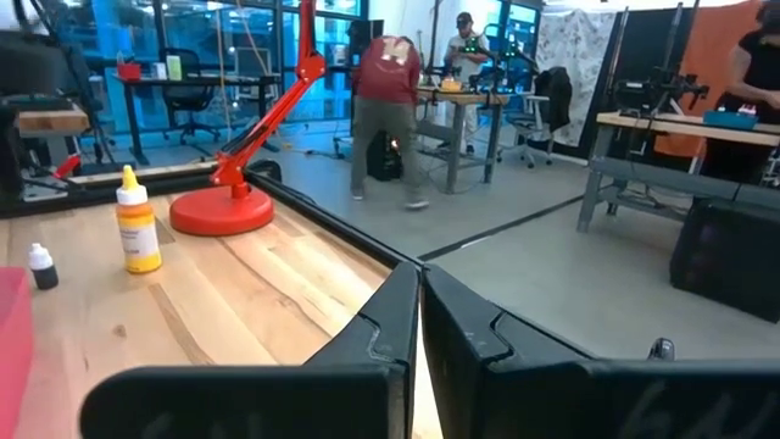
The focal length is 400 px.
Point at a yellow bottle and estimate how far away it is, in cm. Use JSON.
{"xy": [134, 207], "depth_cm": 42.5}
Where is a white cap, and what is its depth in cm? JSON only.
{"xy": [42, 261], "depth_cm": 40.0}
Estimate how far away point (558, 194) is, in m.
3.25
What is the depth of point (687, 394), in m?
0.04
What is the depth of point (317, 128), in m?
4.40
